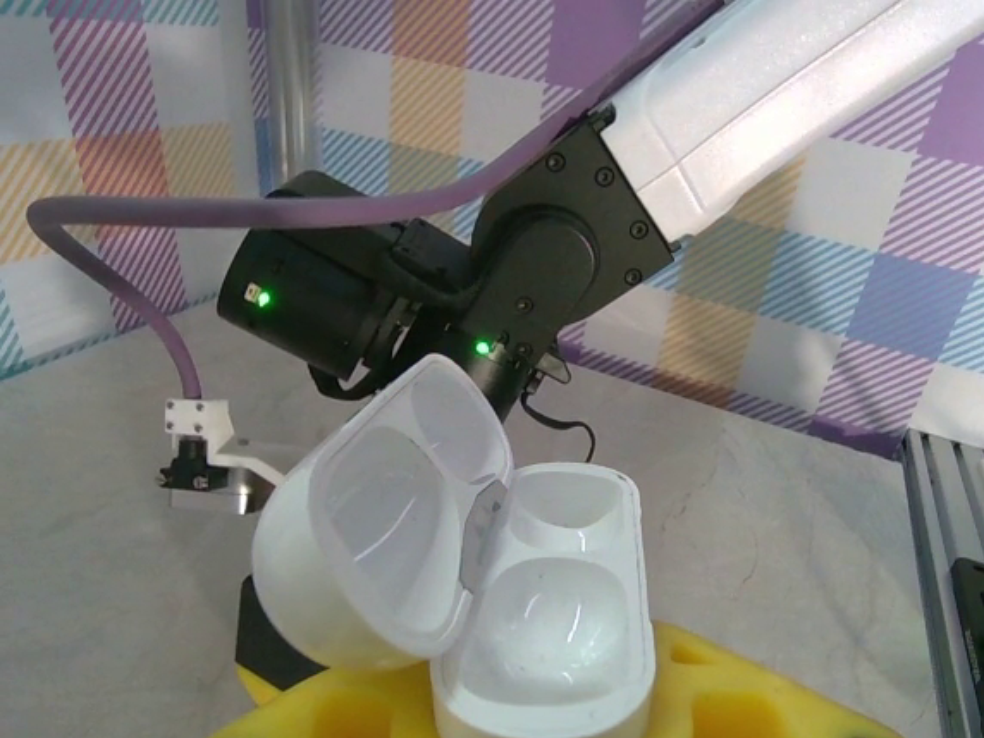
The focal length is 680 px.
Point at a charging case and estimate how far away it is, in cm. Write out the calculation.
Pixel: (406, 549)
Edges: (327, 440), (645, 730)
Size in pixels = sqrt((645 - 327)**2 + (730 - 440)**2) = 430 px
Real size ~ 4.3 cm
Depth = focal length * real size / size in pixels = 680 * 4.3 / 430 = 6.8 cm
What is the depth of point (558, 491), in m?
0.100
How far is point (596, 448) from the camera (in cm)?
57.2
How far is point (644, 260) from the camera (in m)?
0.242
